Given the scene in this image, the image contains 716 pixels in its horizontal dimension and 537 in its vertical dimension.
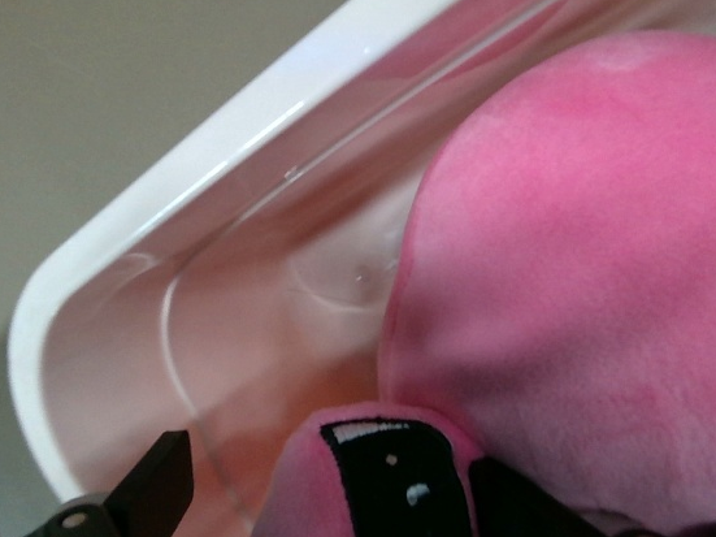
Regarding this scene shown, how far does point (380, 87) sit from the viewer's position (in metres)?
0.103

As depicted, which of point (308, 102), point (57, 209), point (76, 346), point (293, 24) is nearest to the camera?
point (308, 102)

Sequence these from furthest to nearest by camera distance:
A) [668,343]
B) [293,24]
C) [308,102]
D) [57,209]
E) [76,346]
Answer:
1. [57,209]
2. [293,24]
3. [76,346]
4. [668,343]
5. [308,102]

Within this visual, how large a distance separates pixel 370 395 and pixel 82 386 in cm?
14.5

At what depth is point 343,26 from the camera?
0.087 m

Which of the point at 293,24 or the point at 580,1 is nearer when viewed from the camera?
the point at 580,1

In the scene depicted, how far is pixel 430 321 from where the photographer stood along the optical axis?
147mm

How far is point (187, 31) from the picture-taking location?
253 mm

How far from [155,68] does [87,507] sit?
22.6cm

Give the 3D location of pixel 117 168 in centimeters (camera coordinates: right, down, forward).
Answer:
(-13.8, -5.8, 29.0)

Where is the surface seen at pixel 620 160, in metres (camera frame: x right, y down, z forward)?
(0.071, -0.029, 0.132)

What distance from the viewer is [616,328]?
0.126 metres

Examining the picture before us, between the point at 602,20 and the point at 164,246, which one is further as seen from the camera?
the point at 602,20

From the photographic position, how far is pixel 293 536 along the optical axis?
0.405ft

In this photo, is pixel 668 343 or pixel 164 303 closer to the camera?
pixel 668 343

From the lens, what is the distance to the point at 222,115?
0.101 m

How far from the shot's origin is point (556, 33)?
15.4 cm

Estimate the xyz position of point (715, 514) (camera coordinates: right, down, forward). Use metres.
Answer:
(0.083, 0.057, 0.114)

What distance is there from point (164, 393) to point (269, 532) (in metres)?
0.074

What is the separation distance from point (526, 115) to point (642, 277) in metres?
0.054

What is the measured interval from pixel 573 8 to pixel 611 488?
0.123m

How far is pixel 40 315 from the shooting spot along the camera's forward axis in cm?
13.4
